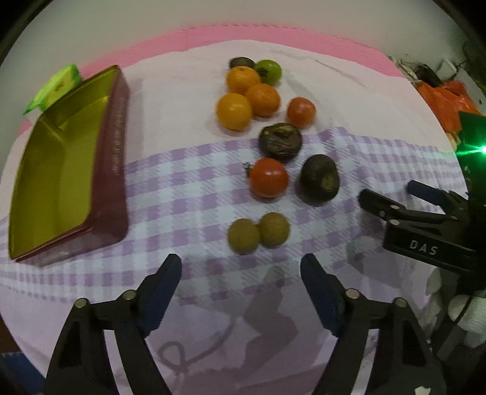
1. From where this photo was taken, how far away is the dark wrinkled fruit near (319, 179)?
13.8 centimetres
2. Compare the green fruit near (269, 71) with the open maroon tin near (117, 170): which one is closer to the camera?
The open maroon tin
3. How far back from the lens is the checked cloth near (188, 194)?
15.4 centimetres
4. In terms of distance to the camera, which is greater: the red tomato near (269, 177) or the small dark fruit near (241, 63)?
The small dark fruit
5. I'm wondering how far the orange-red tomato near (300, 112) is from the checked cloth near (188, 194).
13.5 centimetres
